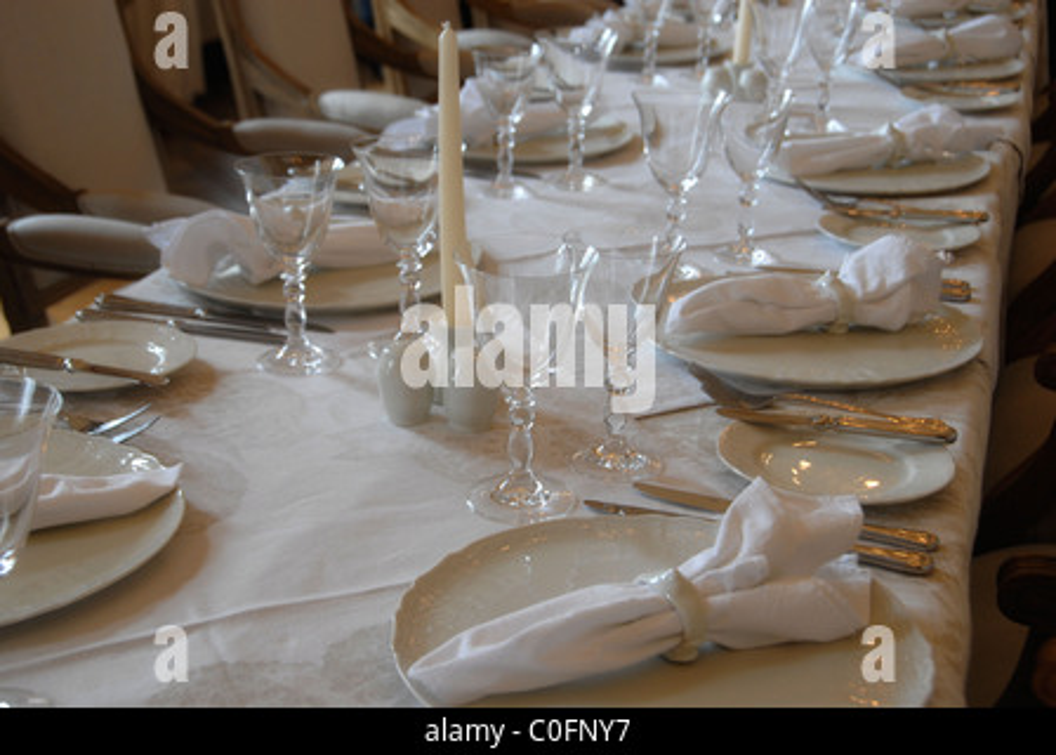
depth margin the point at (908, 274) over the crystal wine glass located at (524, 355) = 25.8 centimetres
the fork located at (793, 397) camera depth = 118.4 centimetres
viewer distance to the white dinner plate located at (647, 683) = 88.8 centimetres
